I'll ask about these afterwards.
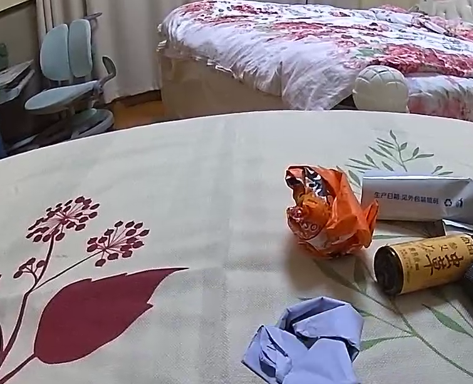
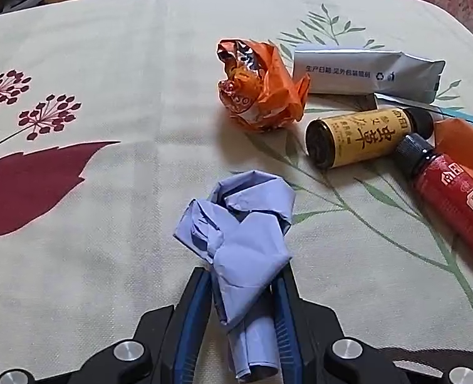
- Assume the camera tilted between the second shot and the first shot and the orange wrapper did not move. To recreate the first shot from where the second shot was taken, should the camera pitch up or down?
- Up.
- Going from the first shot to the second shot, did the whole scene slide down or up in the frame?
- Up.
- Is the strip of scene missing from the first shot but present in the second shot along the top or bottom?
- Bottom.
